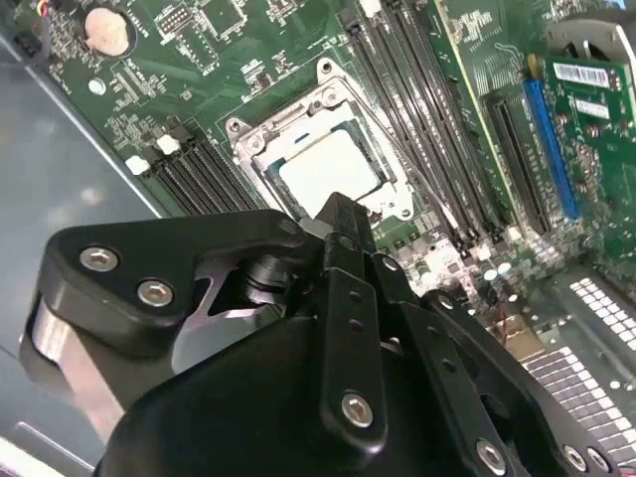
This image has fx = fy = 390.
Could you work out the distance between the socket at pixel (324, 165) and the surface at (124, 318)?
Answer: 16.2 cm
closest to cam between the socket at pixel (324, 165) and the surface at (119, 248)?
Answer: the surface at (119, 248)
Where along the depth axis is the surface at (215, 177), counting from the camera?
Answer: 22.4 cm
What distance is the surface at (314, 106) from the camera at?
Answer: 20.4 cm
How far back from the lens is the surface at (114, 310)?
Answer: 6.4 cm
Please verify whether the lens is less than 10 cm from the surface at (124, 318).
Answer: yes
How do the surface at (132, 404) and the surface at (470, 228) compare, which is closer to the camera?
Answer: the surface at (132, 404)
